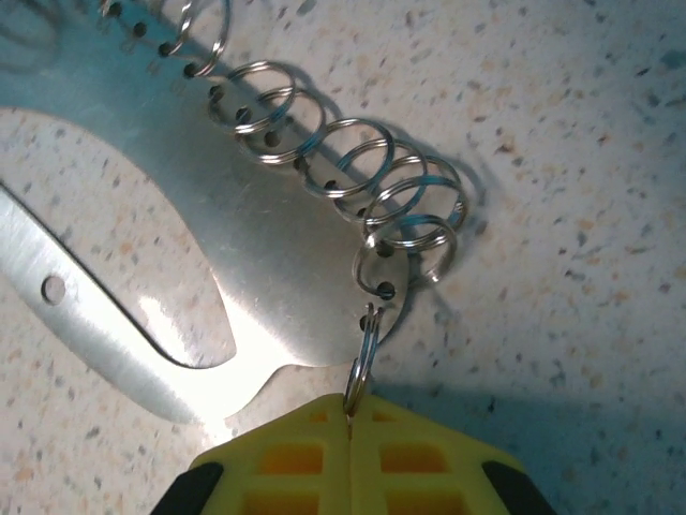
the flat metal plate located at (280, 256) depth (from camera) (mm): 103
